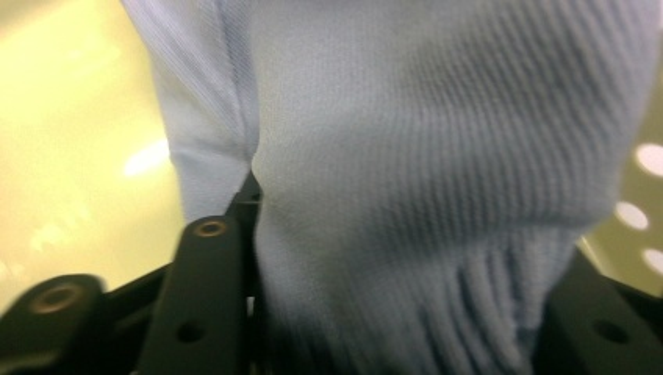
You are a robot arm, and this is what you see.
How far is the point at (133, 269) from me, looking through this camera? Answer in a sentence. Its depth is about 13.9 centimetres.
